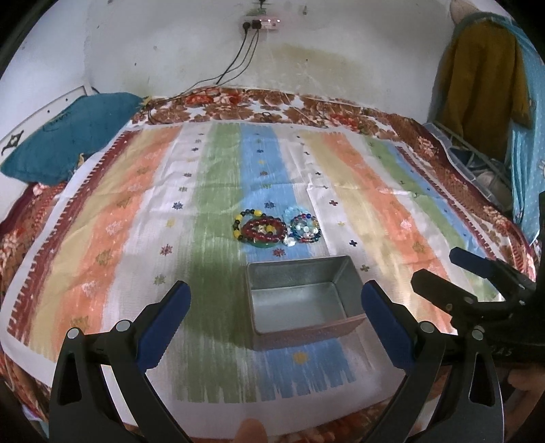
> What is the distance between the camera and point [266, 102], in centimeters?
Estimated at 86.4cm.
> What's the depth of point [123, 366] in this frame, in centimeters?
It's roughly 4.4cm from the lens.
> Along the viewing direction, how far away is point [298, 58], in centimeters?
Approximately 77.7cm.
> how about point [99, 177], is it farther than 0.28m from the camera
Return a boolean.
true
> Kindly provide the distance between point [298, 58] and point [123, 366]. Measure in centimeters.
Roughly 114.1cm.
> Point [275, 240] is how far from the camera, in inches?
About 14.0in from the camera.
